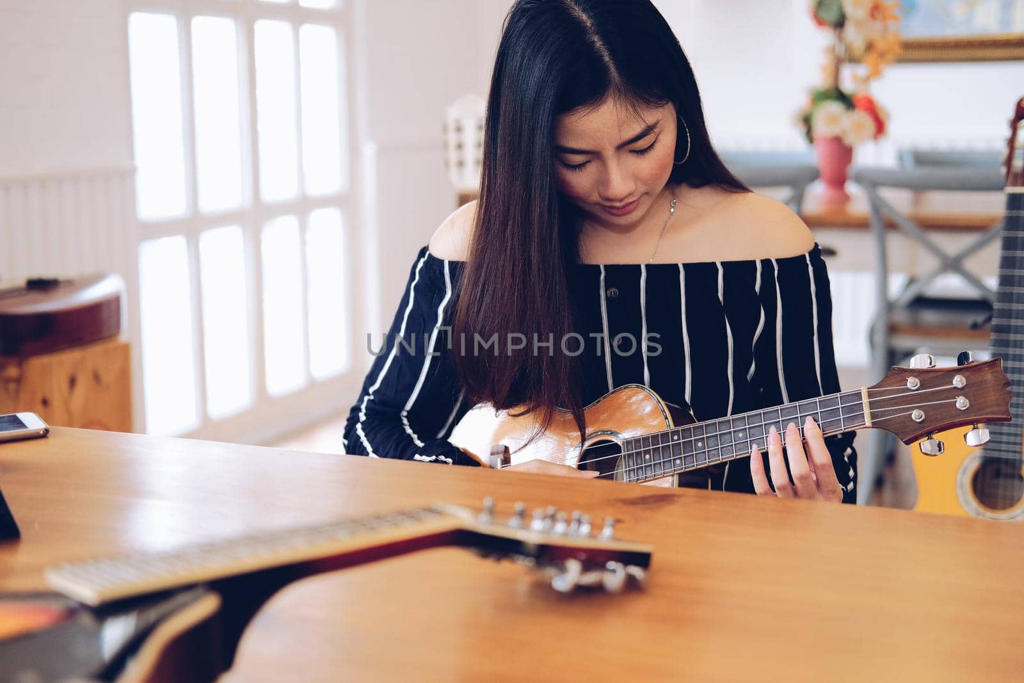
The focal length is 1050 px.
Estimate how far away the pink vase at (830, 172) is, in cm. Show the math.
Endpoints: (833, 137), (833, 207)
Actual size ≈ 23.0 cm
Apparent size = 207 − 137 = 70 px
Distance from the camera = focal length × actual size / apparent size = 1050 × 23.0 / 70 = 345.0 cm
